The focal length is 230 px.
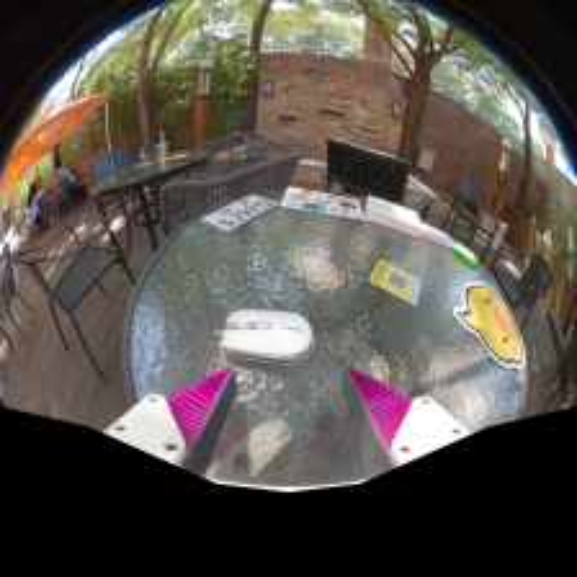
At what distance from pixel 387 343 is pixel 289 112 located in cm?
415.6

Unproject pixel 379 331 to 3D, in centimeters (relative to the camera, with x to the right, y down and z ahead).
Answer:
(11.9, 5.6, 27.4)

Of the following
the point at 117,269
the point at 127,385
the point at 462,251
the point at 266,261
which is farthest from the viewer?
the point at 117,269

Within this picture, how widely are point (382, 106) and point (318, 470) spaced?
14.552 feet

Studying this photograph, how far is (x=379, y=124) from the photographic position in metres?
2.915

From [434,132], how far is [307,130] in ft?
8.352

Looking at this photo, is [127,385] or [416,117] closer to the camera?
[127,385]

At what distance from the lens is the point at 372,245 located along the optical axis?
0.429 metres

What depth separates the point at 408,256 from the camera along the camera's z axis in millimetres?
420

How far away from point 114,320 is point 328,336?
4.539 feet

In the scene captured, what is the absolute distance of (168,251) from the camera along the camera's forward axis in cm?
35.4

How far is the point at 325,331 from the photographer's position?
269 millimetres

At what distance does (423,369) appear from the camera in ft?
0.761

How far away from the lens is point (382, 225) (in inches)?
20.06

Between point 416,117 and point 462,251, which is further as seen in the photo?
point 416,117

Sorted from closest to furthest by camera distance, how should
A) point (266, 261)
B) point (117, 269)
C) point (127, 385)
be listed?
point (127, 385) → point (266, 261) → point (117, 269)

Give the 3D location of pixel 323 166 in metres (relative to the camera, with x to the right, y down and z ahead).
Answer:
(0.357, -1.263, 2.084)

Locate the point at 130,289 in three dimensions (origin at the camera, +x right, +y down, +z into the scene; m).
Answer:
(-1.082, 0.014, 1.256)

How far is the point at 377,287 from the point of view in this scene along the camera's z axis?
33.8 centimetres

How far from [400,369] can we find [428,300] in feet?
0.529

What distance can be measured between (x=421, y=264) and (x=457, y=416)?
0.315 meters

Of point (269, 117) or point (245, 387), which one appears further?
point (269, 117)

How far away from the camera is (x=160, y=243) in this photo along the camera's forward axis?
1.604 m
